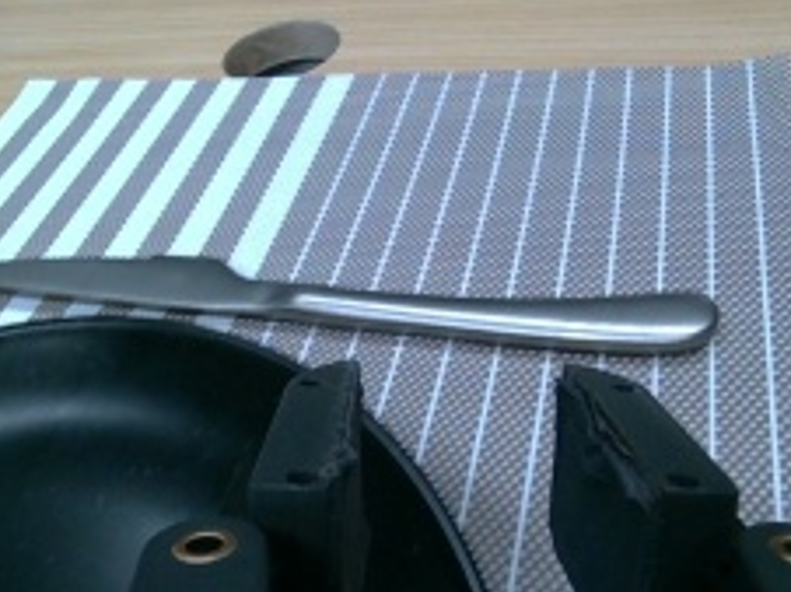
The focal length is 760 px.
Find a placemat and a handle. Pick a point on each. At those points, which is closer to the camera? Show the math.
Placemat: pixel (509, 183), depth: about 23.6 cm
Handle: pixel (638, 324), depth: about 18.3 cm
Compare the depths: 18.3 < 23.6
Answer: handle
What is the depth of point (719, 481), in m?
0.075
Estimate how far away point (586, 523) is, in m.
0.094
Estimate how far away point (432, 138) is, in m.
0.257
